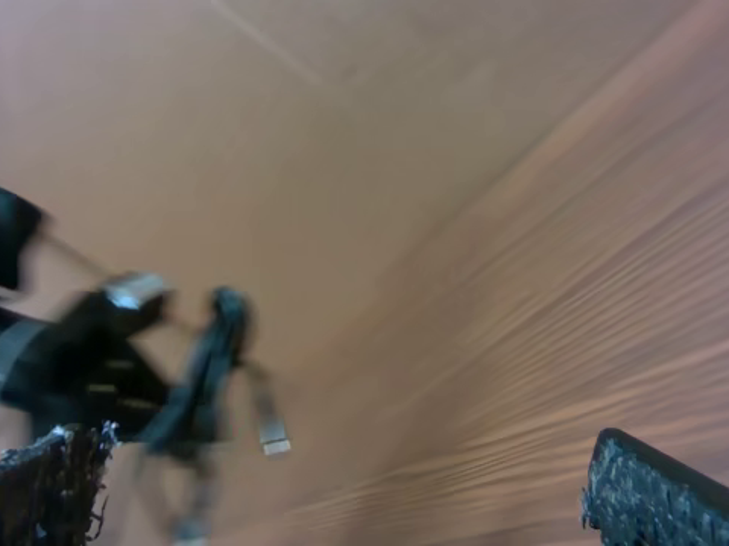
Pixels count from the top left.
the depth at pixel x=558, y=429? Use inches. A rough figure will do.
approx. 13 inches
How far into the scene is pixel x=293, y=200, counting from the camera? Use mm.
approx. 762 millimeters
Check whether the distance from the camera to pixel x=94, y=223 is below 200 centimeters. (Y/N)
Y
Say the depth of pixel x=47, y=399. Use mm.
approx. 277 millimeters
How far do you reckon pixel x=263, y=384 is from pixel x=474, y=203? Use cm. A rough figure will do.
approx. 71 centimeters
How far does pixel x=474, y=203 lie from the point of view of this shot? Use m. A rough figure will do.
approx. 0.66 meters
